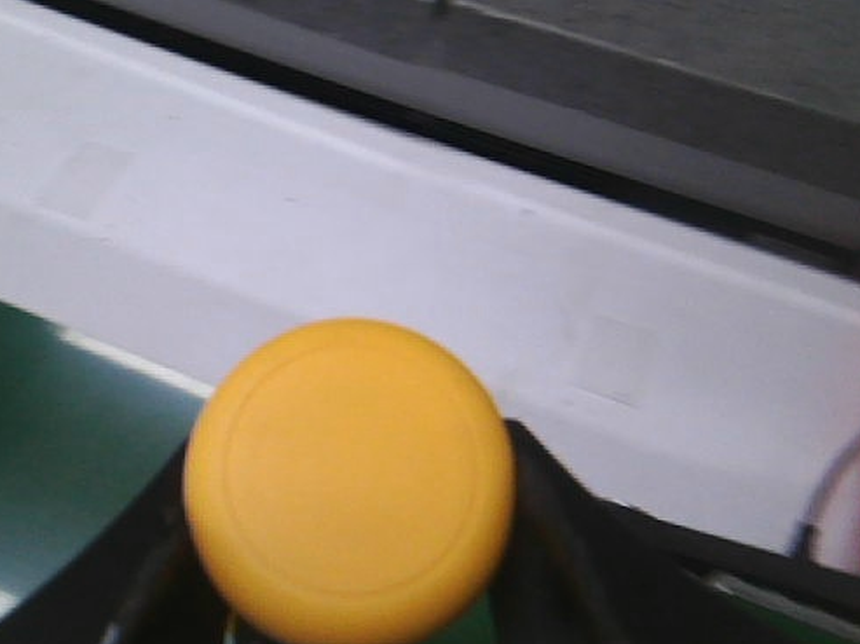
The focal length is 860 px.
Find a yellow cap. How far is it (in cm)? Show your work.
Pixel: (348, 470)
Edge pixels: (232, 606), (468, 370)
Apparent size = sqrt((468 - 232)**2 + (606 - 370)**2) = 334 px
Real size ~ 3.8 cm
Depth = focal length * real size / apparent size = 860 * 3.8 / 334 = 9.8 cm
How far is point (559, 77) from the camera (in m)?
0.379
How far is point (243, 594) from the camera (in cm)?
9.2
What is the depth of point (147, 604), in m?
0.074
